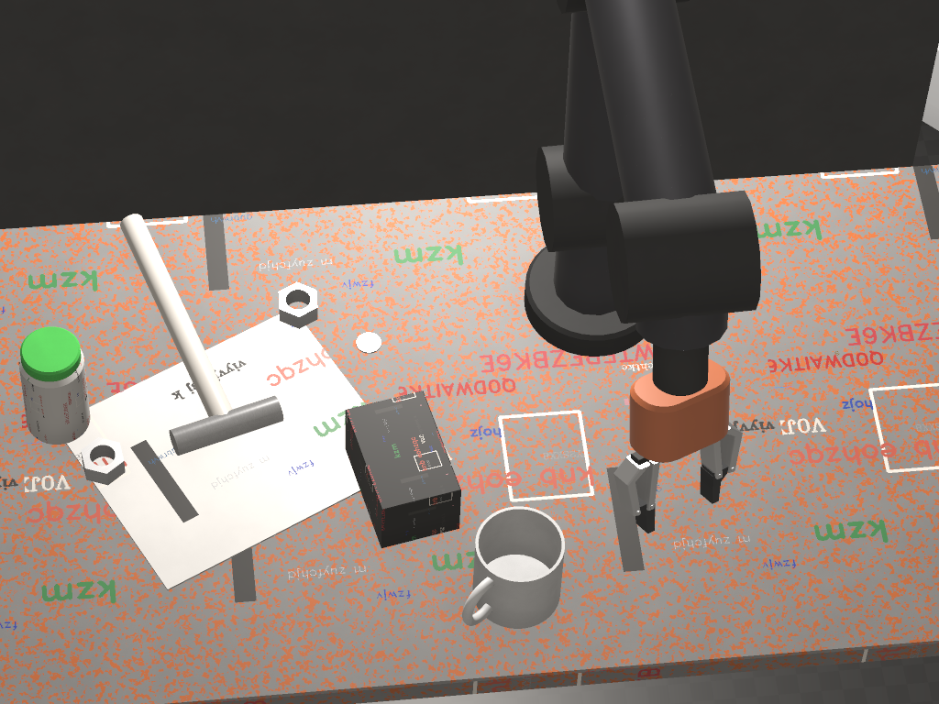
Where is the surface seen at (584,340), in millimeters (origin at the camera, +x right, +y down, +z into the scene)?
(115, -11, 3367)

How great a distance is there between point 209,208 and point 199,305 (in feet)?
1.87

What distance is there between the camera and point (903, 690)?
3.90m

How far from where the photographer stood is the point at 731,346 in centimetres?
340.6

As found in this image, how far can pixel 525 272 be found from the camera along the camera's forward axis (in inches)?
135.94

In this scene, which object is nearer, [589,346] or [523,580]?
[523,580]

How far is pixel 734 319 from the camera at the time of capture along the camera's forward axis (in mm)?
3426

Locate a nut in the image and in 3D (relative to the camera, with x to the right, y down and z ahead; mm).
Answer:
[296,314], at (-174, -37, 3384)

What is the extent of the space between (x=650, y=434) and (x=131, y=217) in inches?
29.21

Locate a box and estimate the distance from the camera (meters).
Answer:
(403,469), 3.220 meters

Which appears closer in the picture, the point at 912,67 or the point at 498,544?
the point at 498,544

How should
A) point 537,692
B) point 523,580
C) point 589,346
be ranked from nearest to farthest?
point 523,580 < point 589,346 < point 537,692

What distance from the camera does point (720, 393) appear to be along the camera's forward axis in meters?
2.95

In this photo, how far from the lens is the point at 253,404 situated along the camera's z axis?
130.39 inches

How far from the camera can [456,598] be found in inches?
126.75

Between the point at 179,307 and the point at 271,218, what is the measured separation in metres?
0.17

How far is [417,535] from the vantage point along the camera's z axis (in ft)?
10.66

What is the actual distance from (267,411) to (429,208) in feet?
1.06

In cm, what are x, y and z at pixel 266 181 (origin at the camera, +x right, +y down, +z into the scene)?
(-23.8, -19.9, 394.3)
